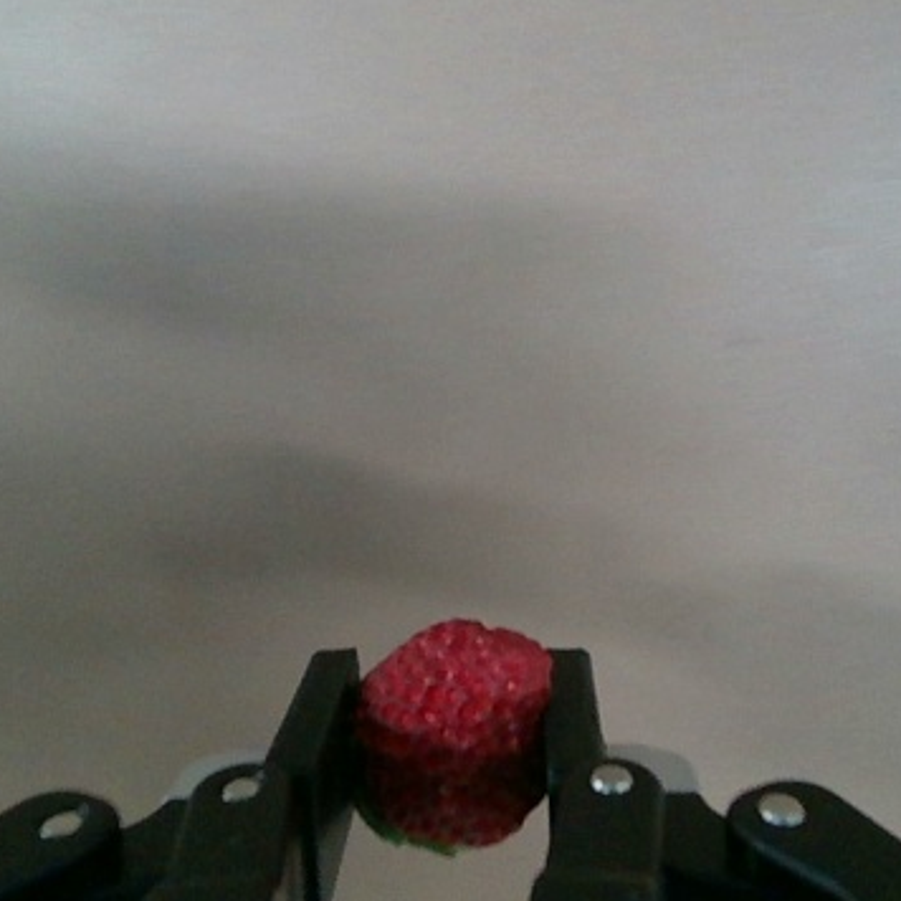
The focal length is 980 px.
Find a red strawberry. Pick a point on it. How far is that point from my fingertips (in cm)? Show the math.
Where the fingertips would meet: at (450, 699), depth ~ 16.4 cm
Red strawberry: at (449, 707), depth ~ 13.7 cm
Forward = object depth - fingertip depth = 13.7 - 16.4 = -2.7 cm
Right of the fingertips ~ 0.2 cm
Down from the fingertips ~ -0.9 cm
Distance = sqrt(forward**2 + right**2 + down**2) = sqrt((-2.7)**2 + 0.2**2 + (-0.9)**2) = 2.9 cm
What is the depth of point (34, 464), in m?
0.266
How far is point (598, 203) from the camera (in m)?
0.235
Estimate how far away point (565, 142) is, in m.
0.235
